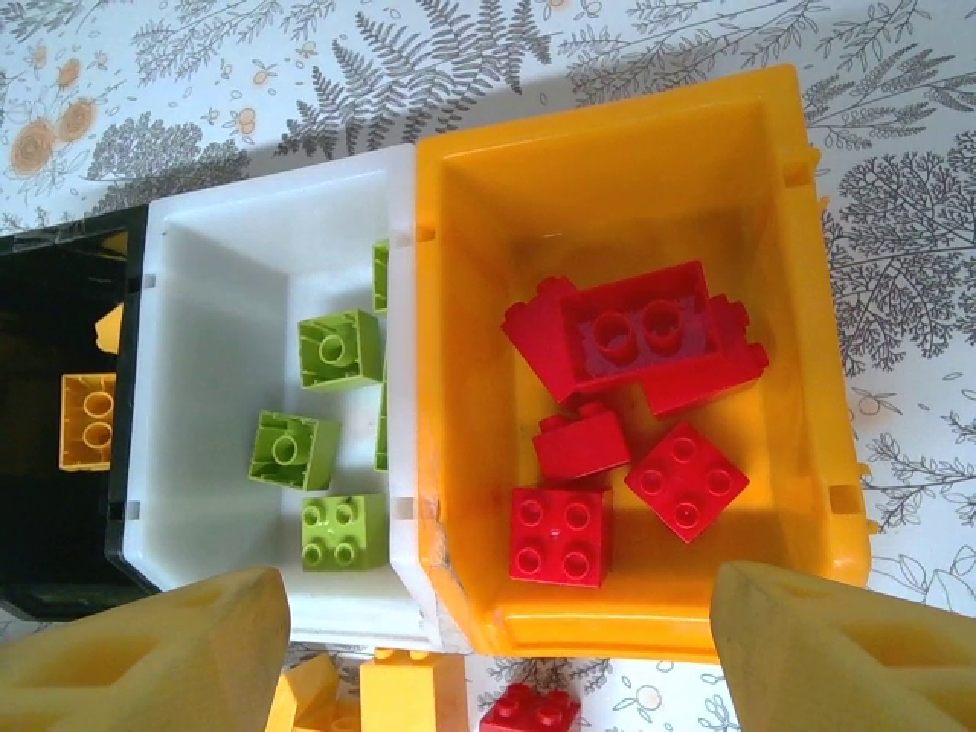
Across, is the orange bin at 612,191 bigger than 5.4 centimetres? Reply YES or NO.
YES
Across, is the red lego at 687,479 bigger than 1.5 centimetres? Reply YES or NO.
YES
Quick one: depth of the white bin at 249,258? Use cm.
Around 27.0 centimetres.
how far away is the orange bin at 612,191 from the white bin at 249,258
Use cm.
Around 16.4 centimetres.
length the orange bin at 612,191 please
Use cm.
It comes to about 17.9 centimetres.
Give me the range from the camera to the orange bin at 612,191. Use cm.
Close to 22.1 centimetres.
